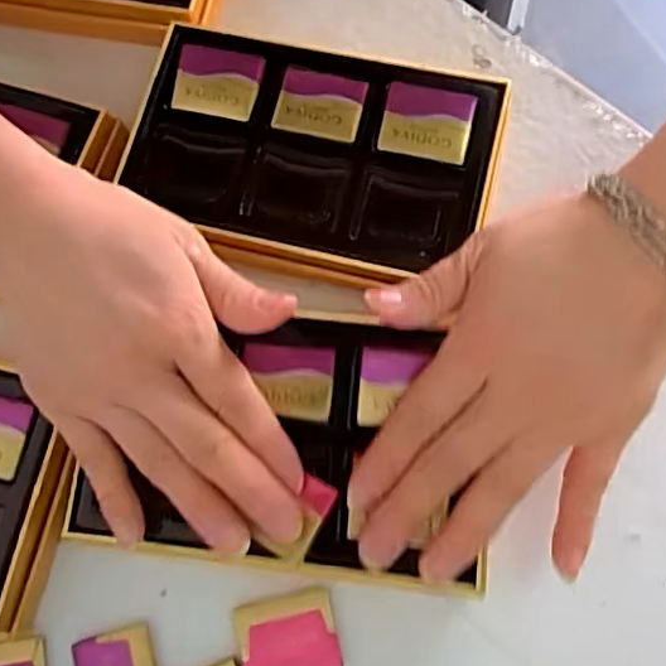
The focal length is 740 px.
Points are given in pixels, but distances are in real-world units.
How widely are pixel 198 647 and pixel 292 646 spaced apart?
0.04 m

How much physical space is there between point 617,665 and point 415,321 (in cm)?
15.5

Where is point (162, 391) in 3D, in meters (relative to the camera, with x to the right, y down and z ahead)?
(-0.061, 0.020, 0.265)

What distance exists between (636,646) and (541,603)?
0.04 meters

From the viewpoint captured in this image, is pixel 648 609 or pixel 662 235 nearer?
pixel 662 235

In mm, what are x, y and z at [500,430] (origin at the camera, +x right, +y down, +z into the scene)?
(60, 35, 276)

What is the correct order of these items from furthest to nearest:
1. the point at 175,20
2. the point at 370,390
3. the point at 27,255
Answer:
the point at 175,20
the point at 370,390
the point at 27,255

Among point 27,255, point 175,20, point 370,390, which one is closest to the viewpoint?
point 27,255

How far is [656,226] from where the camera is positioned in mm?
260

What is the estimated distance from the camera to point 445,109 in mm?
325

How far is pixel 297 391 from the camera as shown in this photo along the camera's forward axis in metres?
0.30

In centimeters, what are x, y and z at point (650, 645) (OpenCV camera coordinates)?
(12.3, 12.1, 30.7)

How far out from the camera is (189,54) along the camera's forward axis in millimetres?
334

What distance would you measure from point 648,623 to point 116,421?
0.22 meters

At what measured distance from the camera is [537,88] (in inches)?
14.12

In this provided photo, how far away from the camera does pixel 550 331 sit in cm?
26.1

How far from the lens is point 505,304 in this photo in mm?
272

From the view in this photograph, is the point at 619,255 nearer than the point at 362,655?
Yes

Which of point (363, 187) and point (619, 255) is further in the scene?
point (363, 187)

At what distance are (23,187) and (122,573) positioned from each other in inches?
6.55

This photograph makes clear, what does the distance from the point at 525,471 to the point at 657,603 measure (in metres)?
0.09

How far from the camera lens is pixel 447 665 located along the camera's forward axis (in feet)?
1.01

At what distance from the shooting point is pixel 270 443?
0.28 metres
